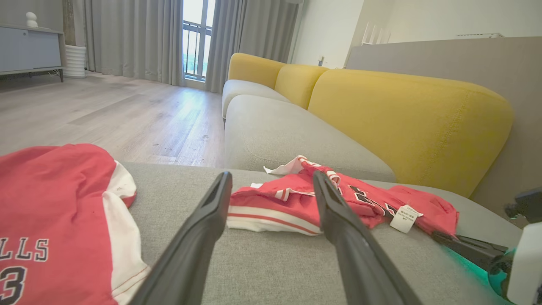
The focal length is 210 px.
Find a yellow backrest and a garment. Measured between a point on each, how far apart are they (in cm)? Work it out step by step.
Yellow backrest: at (432, 123), depth ~ 66.7 cm
Garment: at (272, 206), depth ~ 24.2 cm
Difference across the image ~ 55.7 cm
Depth difference = 66.7 - 24.2 = 42.5 cm
Straight-line distance = sqrt(difference across the image**2 + depth difference**2) = sqrt(55.7**2 + 42.5**2) = 70.1 cm
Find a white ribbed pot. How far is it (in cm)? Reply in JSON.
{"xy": [74, 70], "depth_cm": 226.5}
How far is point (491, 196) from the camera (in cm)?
71.9
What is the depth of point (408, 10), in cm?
148.1
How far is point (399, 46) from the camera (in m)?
1.220
